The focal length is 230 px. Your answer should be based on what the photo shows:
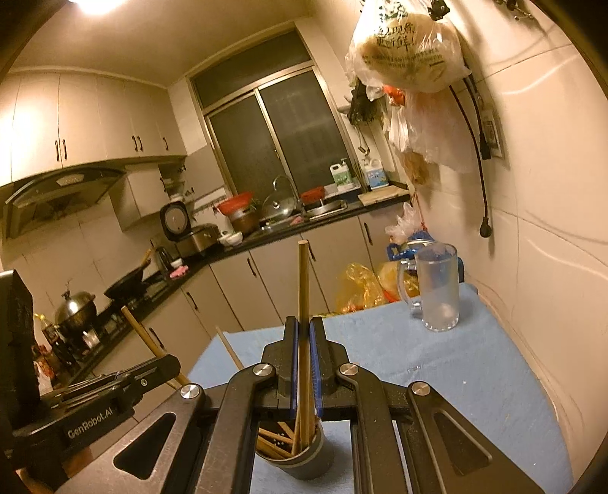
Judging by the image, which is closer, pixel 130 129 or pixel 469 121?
pixel 469 121

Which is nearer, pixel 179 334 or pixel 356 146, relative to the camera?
pixel 179 334

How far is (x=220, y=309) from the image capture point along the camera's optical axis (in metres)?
1.599

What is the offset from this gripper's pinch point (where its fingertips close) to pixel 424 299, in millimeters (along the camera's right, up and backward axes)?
(227, -31, -251)

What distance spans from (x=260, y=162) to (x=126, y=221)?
120.8 cm

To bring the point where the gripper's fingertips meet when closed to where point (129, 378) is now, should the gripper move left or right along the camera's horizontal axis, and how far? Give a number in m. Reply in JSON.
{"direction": "left", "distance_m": 0.112}

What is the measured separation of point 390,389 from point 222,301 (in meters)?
1.697

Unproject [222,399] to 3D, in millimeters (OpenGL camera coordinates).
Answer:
(-26, -46, -66)

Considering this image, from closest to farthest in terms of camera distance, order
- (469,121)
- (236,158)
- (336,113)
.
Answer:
(469,121) < (336,113) < (236,158)

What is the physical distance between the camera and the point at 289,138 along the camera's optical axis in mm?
1763

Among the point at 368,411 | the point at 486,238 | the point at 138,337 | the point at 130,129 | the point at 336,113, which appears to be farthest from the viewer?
the point at 336,113

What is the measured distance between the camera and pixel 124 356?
2.524 ft

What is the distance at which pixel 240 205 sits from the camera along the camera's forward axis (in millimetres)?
1736

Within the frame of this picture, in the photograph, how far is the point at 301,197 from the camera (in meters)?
1.812

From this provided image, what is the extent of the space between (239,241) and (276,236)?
0.303m

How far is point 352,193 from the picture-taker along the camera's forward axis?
68.49 inches

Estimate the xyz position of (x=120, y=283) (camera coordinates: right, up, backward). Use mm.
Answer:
(-1024, -120, -1046)

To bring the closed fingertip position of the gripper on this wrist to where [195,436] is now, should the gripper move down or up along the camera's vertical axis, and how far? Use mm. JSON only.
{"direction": "down", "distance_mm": 18}

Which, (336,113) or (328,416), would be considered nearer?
(328,416)

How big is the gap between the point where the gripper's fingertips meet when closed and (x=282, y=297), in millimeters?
1498

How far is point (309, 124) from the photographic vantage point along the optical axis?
169.4 cm

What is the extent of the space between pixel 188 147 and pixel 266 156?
30.17 inches

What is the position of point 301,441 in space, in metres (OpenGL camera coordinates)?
(0.002, -0.181, -0.187)

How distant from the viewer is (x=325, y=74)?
1412 mm

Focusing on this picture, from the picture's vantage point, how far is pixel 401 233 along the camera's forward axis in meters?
1.071

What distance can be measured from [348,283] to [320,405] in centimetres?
70.2

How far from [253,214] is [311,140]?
783 mm
